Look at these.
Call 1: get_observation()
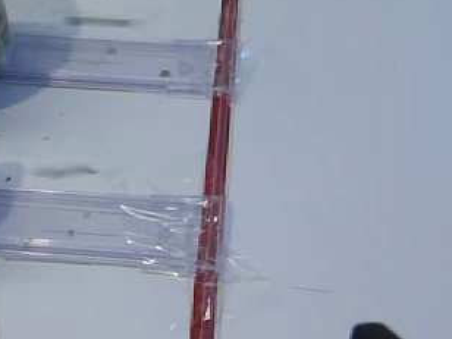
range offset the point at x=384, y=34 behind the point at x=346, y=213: 7.6cm
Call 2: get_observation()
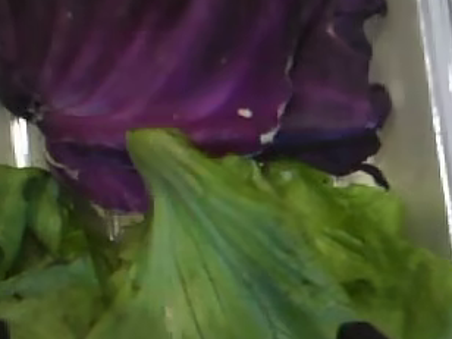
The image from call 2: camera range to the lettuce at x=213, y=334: 17.2cm
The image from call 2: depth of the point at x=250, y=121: 16.9cm
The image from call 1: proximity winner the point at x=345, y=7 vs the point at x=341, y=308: the point at x=341, y=308
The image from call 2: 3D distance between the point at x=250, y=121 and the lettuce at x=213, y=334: 5.2cm
